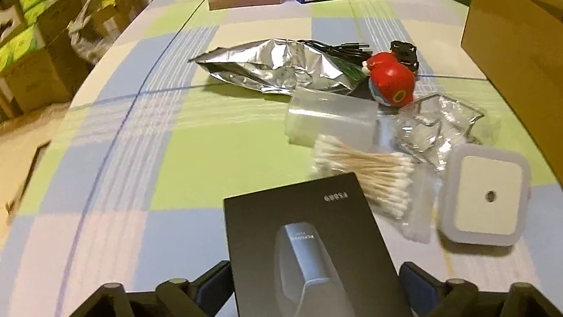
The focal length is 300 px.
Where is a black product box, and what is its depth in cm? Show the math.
Pixel: (315, 276)
Endpoints: (235, 290), (390, 258)
Apparent span = √((390 - 235)² + (290 - 258)²) = 158 px
True span ≈ 7.2 cm
Depth = focal length × true span / apparent span = 300 × 7.2 / 158 = 13.7 cm
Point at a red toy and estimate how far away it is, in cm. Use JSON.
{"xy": [391, 81], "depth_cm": 25.7}
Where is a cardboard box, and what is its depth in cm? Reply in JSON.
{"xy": [561, 49], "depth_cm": 19.0}
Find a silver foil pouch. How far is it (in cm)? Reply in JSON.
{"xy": [272, 65], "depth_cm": 28.4}
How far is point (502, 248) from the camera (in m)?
0.19
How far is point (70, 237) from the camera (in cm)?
19.4
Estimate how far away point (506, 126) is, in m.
0.28
